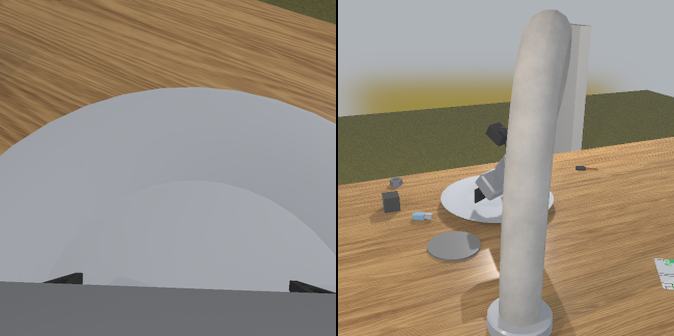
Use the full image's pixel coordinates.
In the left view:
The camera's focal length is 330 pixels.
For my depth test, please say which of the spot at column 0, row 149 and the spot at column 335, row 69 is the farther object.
the spot at column 335, row 69
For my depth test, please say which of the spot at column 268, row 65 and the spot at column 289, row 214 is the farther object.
the spot at column 268, row 65
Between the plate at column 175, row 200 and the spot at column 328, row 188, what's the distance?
0.075 m
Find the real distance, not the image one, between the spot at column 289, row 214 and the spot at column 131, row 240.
0.078 m
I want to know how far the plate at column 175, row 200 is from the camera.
0.164 m
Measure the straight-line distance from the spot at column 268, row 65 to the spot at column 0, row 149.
0.174 m
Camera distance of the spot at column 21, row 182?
0.155 m
